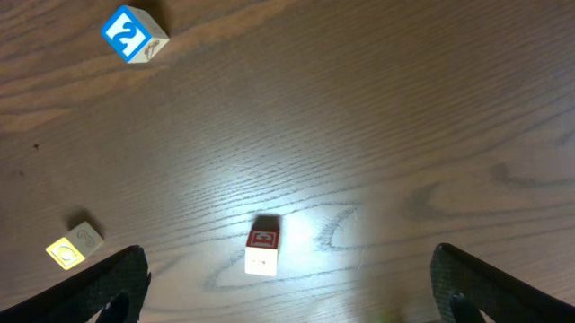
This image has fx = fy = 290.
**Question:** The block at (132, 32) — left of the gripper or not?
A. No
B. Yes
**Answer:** B.

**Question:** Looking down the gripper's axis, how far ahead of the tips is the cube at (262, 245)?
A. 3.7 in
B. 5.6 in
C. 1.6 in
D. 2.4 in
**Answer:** B.

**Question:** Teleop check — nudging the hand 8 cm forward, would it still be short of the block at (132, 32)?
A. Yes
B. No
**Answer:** A.

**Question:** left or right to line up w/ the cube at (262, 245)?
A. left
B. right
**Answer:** A.

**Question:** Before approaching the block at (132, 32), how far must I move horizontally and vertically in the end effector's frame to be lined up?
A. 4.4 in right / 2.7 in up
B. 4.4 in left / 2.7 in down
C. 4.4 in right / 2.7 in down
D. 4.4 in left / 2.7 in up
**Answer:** D.

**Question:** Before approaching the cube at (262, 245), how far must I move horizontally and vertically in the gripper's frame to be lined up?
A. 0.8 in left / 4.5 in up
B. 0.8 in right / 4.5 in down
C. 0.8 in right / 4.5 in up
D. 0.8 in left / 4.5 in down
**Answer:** D.

